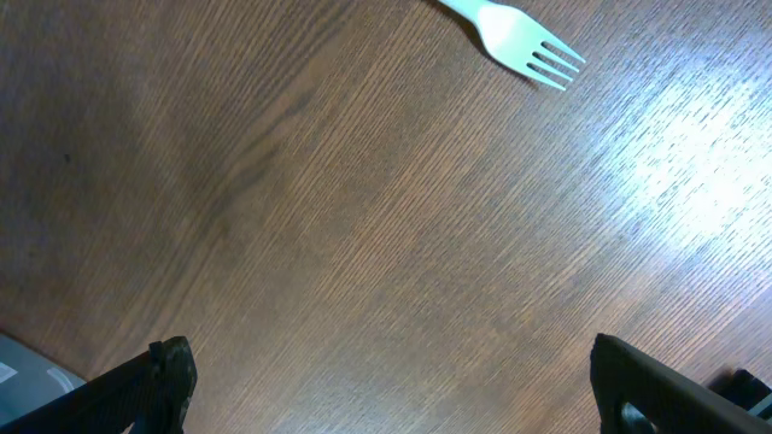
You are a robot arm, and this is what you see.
- Seen from my wrist camera, is the white plastic fork above or below my line, and how far (inches)? Round it. Return JSON. Use signs: + is down.
- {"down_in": -3}
- Along the approach direction, how far must the gripper still advance to reach the white plastic fork (inches)? Round it. Return JSON.
- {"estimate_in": 6}
- You're trying to reach the white plastic fork. Move left or right? Return JSON.
- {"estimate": "right"}
